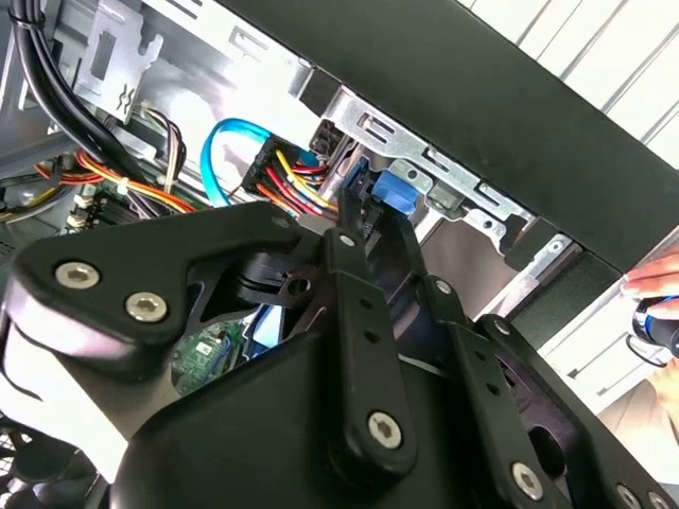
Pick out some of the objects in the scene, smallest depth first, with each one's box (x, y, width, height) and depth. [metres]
- silver metal bracket: [324, 87, 211, 136], 0.137 m
- silver metal bracket: [473, 233, 106, 87], 0.152 m
- silver metal bracket: [386, 159, 48, 36], 0.152 m
- silver metal bracket: [463, 208, 44, 44], 0.159 m
- black cable bundle: [10, 0, 156, 217], 0.176 m
- orange wire: [76, 151, 120, 61], 0.231 m
- silver metal bracket: [74, 0, 89, 123], 0.237 m
- black cable bundle: [0, 186, 72, 38], 0.318 m
- green circuit board: [172, 322, 70, 74], 0.397 m

